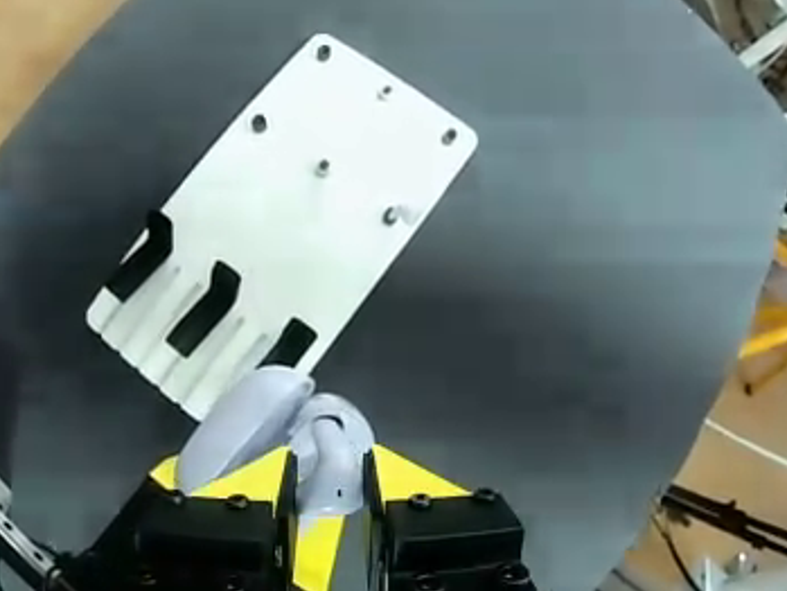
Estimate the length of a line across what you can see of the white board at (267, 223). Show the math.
Actual size ~ 15.8 cm
Opposite edges: (195, 169), (364, 297)
Apparent size = sqrt((364 - 195)**2 + (297 - 169)**2) = 212 px
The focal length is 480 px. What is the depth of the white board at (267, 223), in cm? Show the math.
Distance = focal length * actual size / apparent size = 480 * 15.8 / 212 = 35.8 cm
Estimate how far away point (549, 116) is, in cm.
37.0
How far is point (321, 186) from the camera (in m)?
0.34
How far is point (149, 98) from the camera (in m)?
0.35
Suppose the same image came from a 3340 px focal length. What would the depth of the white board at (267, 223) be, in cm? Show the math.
Distance = focal length * actual size / apparent size = 3340 * 15.8 / 212 = 248.9 cm
